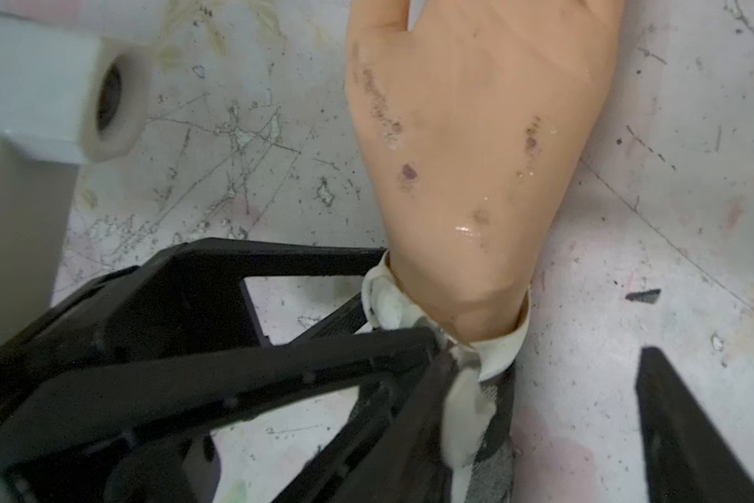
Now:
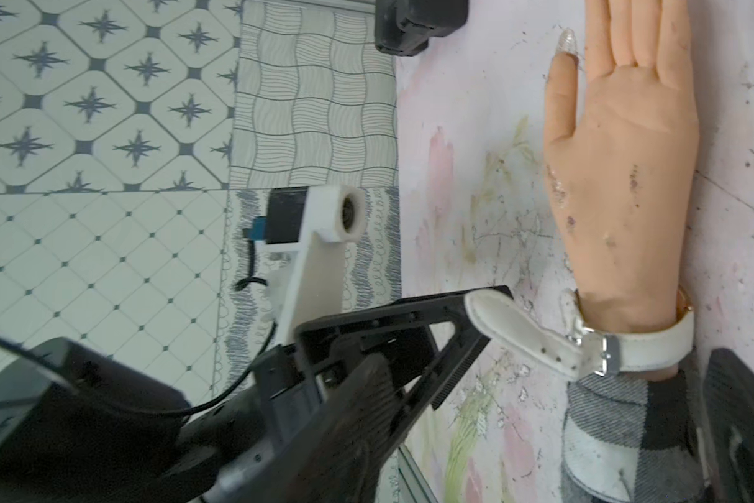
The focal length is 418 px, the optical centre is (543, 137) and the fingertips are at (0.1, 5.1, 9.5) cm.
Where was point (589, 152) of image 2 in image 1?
[452, 72]
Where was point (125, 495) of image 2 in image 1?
out of view
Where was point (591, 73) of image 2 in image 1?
out of view
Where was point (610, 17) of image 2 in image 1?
out of view
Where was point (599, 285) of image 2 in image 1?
[460, 275]
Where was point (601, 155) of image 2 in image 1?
[475, 83]
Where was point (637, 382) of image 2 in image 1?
[489, 390]
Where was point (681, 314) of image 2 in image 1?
[525, 300]
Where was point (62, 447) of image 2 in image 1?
out of view
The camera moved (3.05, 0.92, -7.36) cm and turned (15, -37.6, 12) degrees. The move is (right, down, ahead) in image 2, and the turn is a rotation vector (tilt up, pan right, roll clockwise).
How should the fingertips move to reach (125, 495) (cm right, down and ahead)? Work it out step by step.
Same point in image 1: out of view, so can't triangulate
Estimated depth ≈ 16.6 cm
Right of the camera ≈ -16.6 cm
Down from the camera ≈ 13.3 cm
From the fingertips = (right, down, depth) − fingertips = (-16.6, 13.3, 16.6) − (0.1, 5.1, 9.5) = (-16.7, 8.2, 7.1) cm
Is that point where the fingertips would close? no
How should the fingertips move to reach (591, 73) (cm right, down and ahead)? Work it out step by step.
Same point in image 1: out of view, so can't triangulate
Estimated depth ≈ 21.6 cm
Right of the camera ≈ 2.5 cm
Down from the camera ≈ -3.1 cm
From the fingertips = (right, down, depth) − fingertips = (2.5, -3.1, 21.6) − (0.1, 5.1, 9.5) = (2.4, -8.2, 12.1) cm
Is that point where the fingertips would close? no
